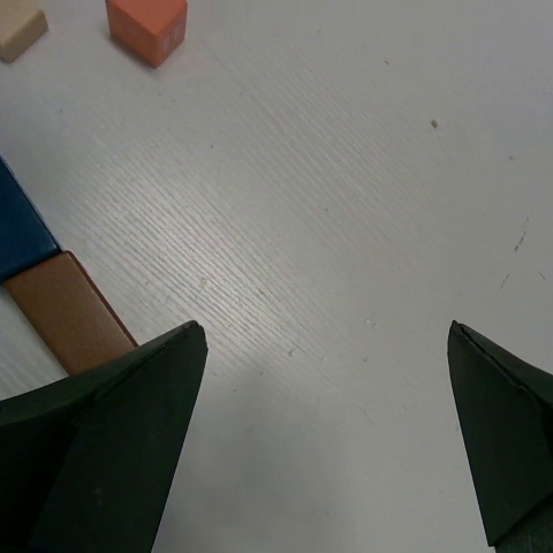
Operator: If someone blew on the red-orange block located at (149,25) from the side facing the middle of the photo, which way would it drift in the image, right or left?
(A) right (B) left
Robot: B
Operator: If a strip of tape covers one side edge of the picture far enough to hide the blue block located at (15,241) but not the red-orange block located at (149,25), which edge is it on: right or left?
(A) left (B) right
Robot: A
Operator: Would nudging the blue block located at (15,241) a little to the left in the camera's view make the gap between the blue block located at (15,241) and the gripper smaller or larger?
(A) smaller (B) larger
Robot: B
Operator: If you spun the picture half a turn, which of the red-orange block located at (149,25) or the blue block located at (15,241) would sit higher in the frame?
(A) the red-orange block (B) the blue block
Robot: B
